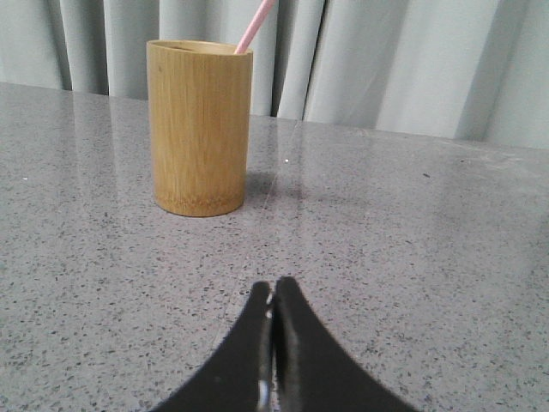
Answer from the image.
**Which object lies further away from the lens, point (534, 108) or point (296, 226)?**
Point (534, 108) is the more distant one.

**Okay, point (93, 184) versus point (251, 261): which one's closer to the camera?**
The closer one is point (251, 261).

**closer to camera: point (141, 324) or point (304, 189)?**
Should be point (141, 324).

**Quick one: depth of point (468, 398)? Roughly is fine.**
Depth: 204 mm.

**Distance, point (296, 226) to point (468, 398)? Roughly is fine.**
Somewhere around 176 mm.

